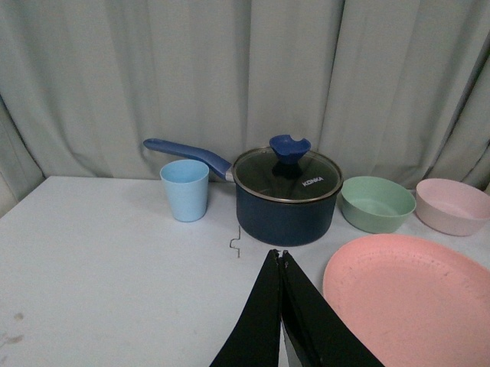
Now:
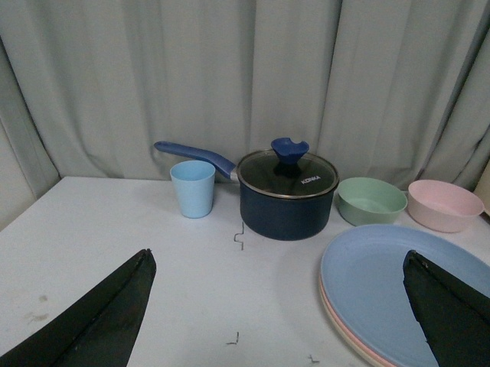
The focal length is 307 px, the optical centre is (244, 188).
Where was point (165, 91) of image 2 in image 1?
[154, 84]
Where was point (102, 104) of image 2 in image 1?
[85, 99]
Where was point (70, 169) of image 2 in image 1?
[55, 168]
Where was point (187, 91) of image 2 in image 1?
[177, 84]
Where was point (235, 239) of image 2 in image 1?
[231, 245]
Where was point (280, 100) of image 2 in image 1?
[279, 94]
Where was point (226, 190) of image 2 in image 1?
[221, 190]
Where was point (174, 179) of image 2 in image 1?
[164, 181]
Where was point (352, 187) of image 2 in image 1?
[356, 187]
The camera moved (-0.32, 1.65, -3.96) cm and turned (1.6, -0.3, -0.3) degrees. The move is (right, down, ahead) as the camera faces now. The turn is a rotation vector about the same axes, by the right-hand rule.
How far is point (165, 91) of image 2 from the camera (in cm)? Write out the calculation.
Same point in image 1: (154, 84)
Lens distortion: small
Without the rotation = (154, 84) rotated by (-1.6, 0.3, 0.3) degrees = (157, 93)
Disparity in x = 157 - 165 = -8 px, too small to triangulate
Depth ≈ 52.9 cm
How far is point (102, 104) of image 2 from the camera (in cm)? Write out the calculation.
Same point in image 1: (85, 99)
Lens distortion: small
Without the rotation = (85, 99) rotated by (-1.6, 0.3, 0.3) degrees = (89, 108)
Disparity in x = 89 - 102 = -13 px
Pixels from centre = 89 - 244 = -155 px
Depth = (focal length · move right - pixels from centre · move ahead) / disparity = (307 · (-0.32) - (-155) · (-3.96)) / (-13) = (-98.24 - 613.8) / (-13) = -712.04 / (-13) = 54.8 cm
